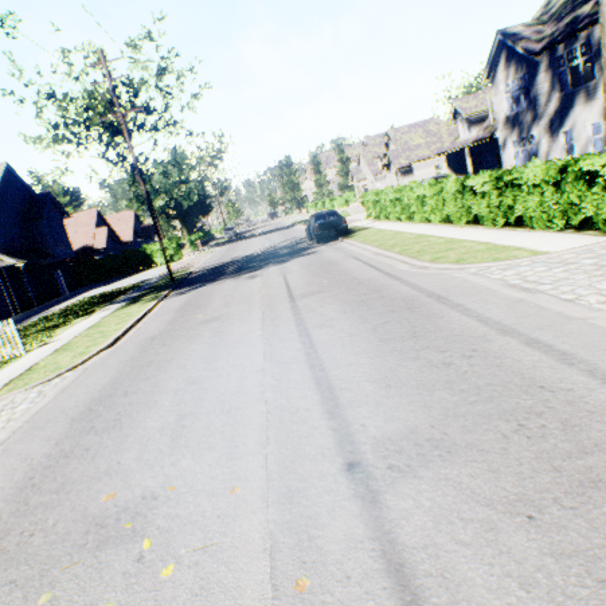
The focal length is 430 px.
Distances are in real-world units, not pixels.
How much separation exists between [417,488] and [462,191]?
46.8 ft

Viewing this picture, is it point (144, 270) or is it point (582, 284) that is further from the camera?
point (144, 270)

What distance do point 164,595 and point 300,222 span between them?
167ft

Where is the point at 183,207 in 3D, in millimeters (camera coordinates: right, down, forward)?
(-17224, -13705, 60094)

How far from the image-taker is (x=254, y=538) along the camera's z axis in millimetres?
3494

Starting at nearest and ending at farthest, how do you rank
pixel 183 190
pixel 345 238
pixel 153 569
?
1. pixel 153 569
2. pixel 345 238
3. pixel 183 190

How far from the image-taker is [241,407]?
590 centimetres

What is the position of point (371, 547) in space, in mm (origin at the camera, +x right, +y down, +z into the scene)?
(479, 1748, 3159)

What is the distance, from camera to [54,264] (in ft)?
119

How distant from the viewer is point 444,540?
10.1 feet

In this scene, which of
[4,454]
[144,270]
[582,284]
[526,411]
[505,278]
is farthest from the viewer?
[144,270]

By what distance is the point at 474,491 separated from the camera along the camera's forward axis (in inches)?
137

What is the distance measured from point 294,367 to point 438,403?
2597 mm

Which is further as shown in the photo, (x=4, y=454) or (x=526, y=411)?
(x=4, y=454)

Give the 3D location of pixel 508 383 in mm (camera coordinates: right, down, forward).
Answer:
(2231, 875, 4905)

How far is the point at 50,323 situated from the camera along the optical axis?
19.6 metres

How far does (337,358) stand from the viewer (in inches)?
268

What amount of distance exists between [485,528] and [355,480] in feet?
3.72

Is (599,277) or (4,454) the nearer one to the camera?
(4,454)

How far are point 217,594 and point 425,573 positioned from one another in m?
1.44

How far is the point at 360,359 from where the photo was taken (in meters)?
6.54

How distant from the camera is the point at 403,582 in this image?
2.84 m

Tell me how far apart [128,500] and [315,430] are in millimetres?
2100
